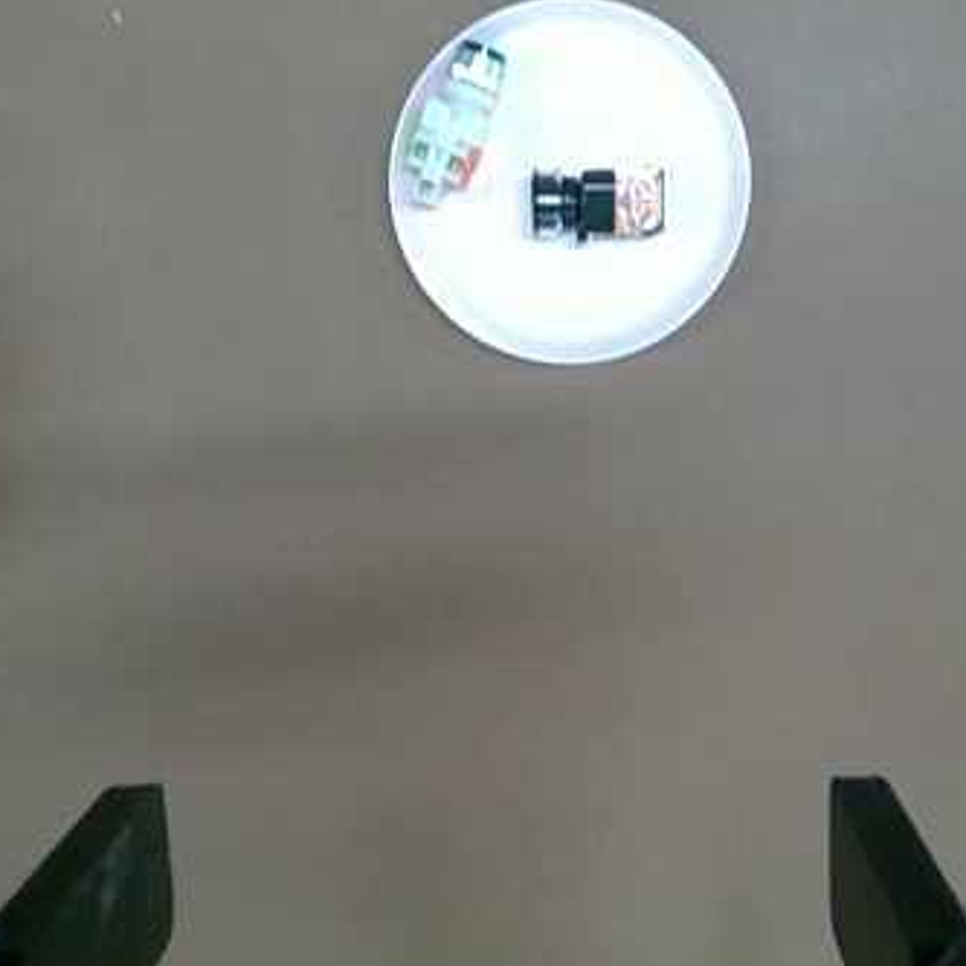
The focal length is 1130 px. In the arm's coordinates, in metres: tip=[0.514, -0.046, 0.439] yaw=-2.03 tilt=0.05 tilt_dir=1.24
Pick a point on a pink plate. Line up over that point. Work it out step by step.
Pink plate: at (567, 308)
Where the gripper would land: (583, 403)
Offset right in the image ~ -0.008 m
Offset up in the image ~ 0.051 m
Image right, in the arm's axes = (cos(yaw), sin(yaw)) = (cos(-2.03), sin(-2.03)) = (-0.443, -0.896)
Image up, in the arm's axes = (-sin(yaw), cos(yaw)) = (0.896, -0.443)
Move = offset right * image right + offset up * image up = -0.008 * (-0.443, -0.896) + 0.051 * (0.896, -0.443) = (0.049, -0.015) m
Goal = tip + move = (0.514, -0.046) + (0.049, -0.015) = (0.563, -0.061) m
Distance to move = sqrt(0.049**2 + (-0.015)**2) = 0.051 m
Already lined up (within 0.02 m)? 0.051 >= 0.02, so no
